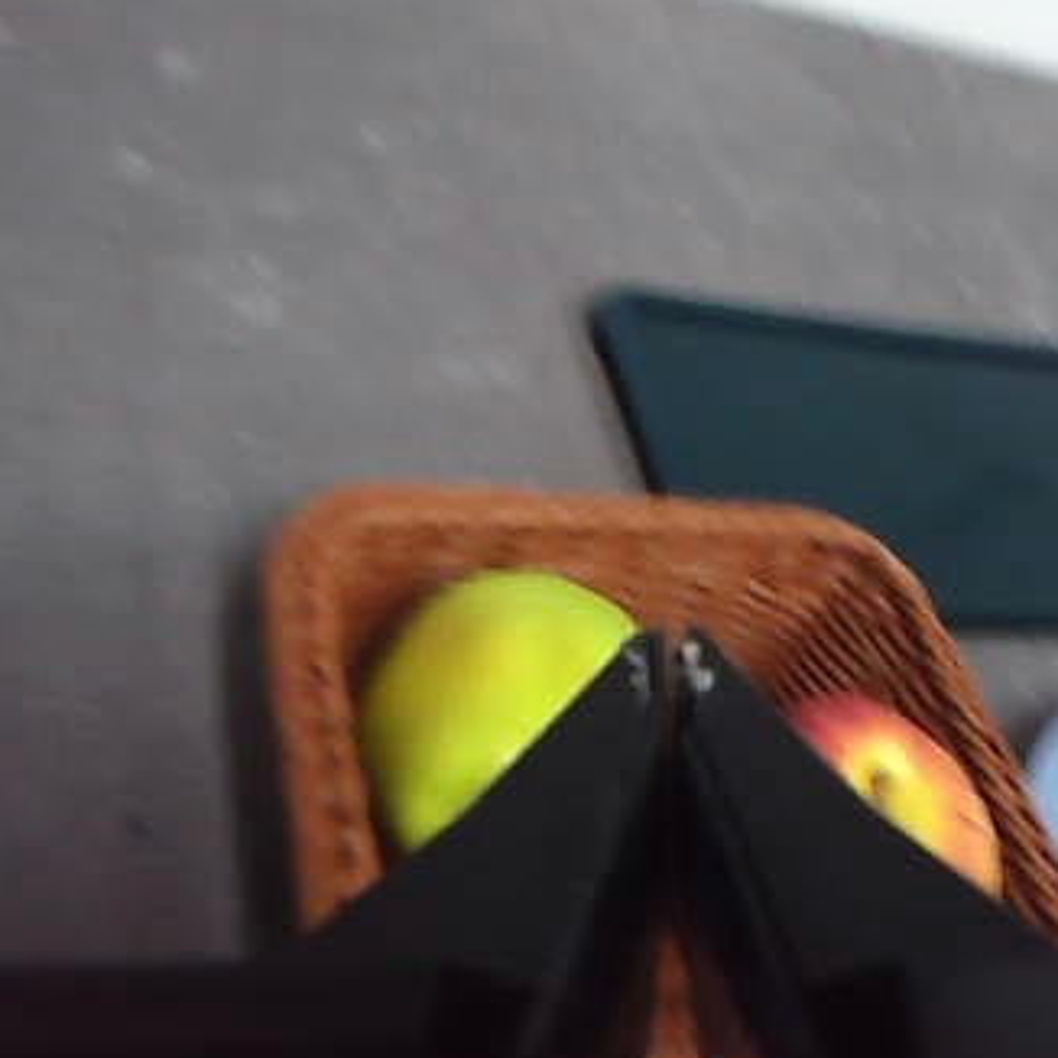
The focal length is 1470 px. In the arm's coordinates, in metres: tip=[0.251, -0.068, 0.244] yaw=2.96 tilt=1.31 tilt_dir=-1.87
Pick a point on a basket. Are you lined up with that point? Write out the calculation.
Basket: pixel (825, 563)
Where the gripper would land if lowered straight down: below the image
Offset right in the image ≈ 0.125 m
Offset up in the image ≈ 0.228 m
Image right, in the arm's axes = (cos(yaw), sin(yaw)) = (cos(2.96), sin(2.96)) = (-0.984, 0.181)
Image up, in the arm's axes = (-sin(yaw), cos(yaw)) = (-0.181, -0.984)
Move = offset right × image right + offset up × image up = 0.125 × (-0.984, 0.181) + 0.228 × (-0.181, -0.984) = (-0.164, -0.202) m
Goal = tip + move = (0.251, -0.068) + (-0.164, -0.202) = (0.087, -0.270) m
Distance to move = √((-0.164)² + (-0.202)²) = 0.260 m
Lined up (within 0.02 m)? 0.260 ≥ 0.02, so no
